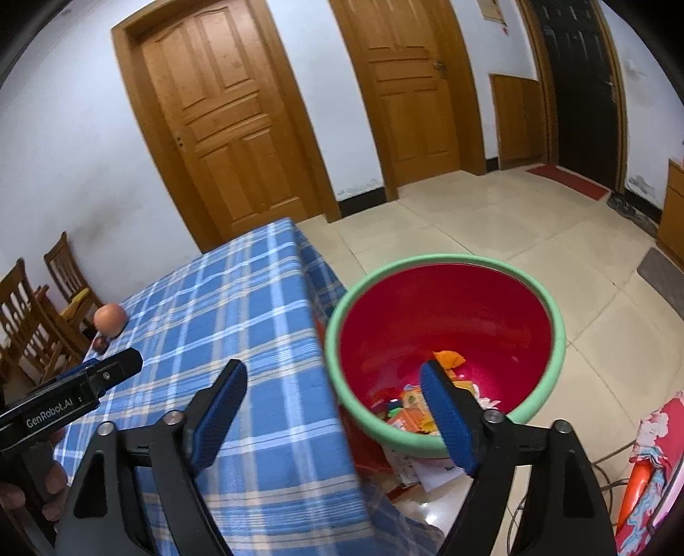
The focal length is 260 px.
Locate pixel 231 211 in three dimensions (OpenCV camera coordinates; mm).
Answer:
(-749, -580, 1729)

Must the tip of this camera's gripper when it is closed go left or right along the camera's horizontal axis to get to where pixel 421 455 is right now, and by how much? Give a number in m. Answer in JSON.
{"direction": "right", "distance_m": 0.066}

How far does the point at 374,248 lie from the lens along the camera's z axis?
136.7cm

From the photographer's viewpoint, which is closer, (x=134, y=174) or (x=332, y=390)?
(x=332, y=390)

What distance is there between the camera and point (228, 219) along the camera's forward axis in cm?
175.2

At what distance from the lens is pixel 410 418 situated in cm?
32.8

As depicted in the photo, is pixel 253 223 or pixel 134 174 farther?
pixel 253 223

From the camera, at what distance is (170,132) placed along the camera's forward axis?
1259 millimetres

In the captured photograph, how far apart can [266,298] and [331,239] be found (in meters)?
1.289

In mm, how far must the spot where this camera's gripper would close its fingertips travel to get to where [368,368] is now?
240

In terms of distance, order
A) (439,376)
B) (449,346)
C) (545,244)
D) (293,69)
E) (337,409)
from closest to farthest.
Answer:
1. (439,376)
2. (337,409)
3. (449,346)
4. (545,244)
5. (293,69)

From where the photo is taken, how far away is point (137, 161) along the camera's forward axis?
1110mm

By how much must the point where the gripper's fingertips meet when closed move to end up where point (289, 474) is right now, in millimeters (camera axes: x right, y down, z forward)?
(-35, 95, 27)

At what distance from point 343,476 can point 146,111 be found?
1.863 meters

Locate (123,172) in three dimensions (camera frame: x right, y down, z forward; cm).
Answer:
(-131.9, -74.8, 110.8)

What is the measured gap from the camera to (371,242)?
1.416 meters

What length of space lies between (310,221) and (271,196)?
338 mm

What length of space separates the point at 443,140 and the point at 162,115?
2.102m

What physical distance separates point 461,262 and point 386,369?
0.195 metres

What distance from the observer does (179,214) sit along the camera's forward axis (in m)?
1.406

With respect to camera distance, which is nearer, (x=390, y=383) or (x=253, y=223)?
(x=390, y=383)

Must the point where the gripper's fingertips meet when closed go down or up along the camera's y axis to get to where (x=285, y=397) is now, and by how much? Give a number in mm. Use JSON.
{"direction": "down", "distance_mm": 52}

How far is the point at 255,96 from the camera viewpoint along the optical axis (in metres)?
1.294

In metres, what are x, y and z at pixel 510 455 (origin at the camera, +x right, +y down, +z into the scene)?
(0.048, 0.045, 0.051)

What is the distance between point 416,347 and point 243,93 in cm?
176.6

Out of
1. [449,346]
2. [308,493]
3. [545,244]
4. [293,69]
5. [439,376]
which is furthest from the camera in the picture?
[293,69]

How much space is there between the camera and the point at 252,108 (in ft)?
4.393
